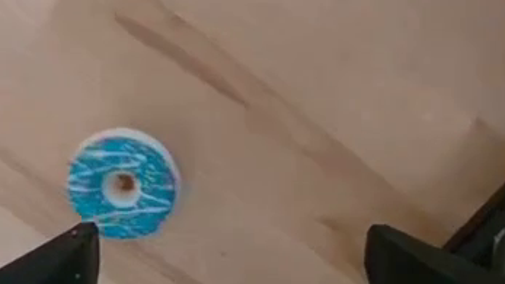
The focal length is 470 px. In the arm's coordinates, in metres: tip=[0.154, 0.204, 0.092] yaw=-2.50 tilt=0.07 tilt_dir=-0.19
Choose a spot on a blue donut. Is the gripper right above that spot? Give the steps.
Blue donut: at (121, 169)
Spot straight below the gripper: (232, 132)
Offset right in the image ≈ -0.046 m
Offset up in the image ≈ -0.011 m
Image right, in the arm's axes = (cos(yaw), sin(yaw)) = (cos(-2.50), sin(-2.50)) = (-0.801, -0.598)
Image up, in the arm's axes = (-sin(yaw), cos(yaw)) = (0.598, -0.801)
Move = offset right * image right + offset up * image up = -0.046 * (-0.801, -0.598) + (-0.011) * (0.598, -0.801) = (0.030, 0.036) m
New position = tip + move = (0.154, 0.204) + (0.030, 0.036) = (0.184, 0.240) m
Distance to move = sqrt(0.030^2 + 0.036^2) = 0.047 m
Lined up (within 0.02 m)? 0.047 >= 0.02, so no
